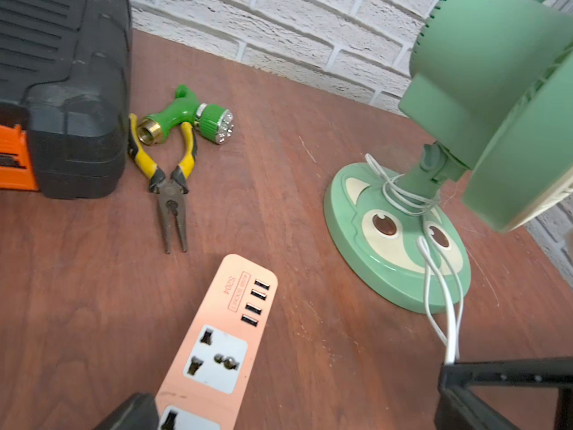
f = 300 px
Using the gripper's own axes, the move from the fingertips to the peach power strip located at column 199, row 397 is 5.9 cm left, 7.5 cm down and 5.2 cm forward.
